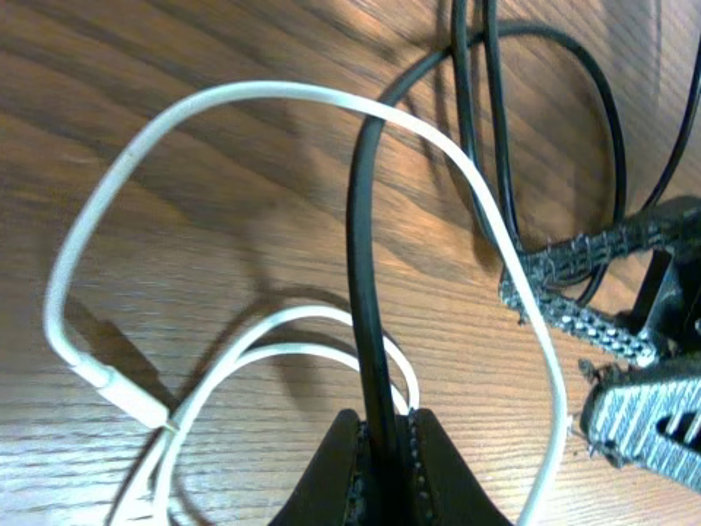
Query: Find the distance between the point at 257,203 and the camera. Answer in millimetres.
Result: 131 mm
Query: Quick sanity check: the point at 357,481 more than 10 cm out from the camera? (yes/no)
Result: no
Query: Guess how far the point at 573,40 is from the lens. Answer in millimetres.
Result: 183 mm
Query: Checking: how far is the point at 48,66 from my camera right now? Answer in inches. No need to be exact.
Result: 4 in
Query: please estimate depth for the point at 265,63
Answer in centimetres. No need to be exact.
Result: 13 cm
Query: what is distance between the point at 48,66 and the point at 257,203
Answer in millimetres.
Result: 54 mm
